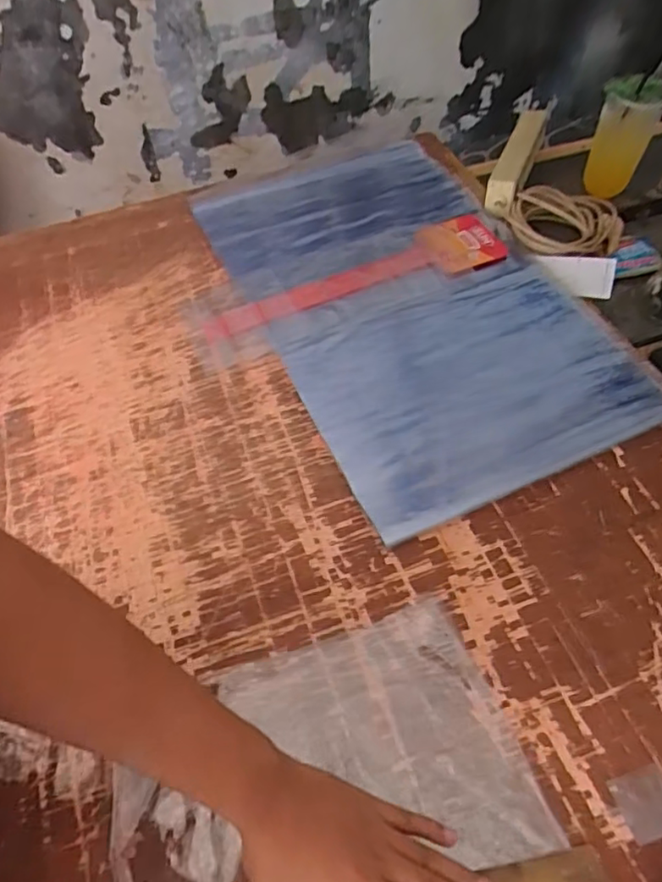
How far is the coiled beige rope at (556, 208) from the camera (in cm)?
86.1
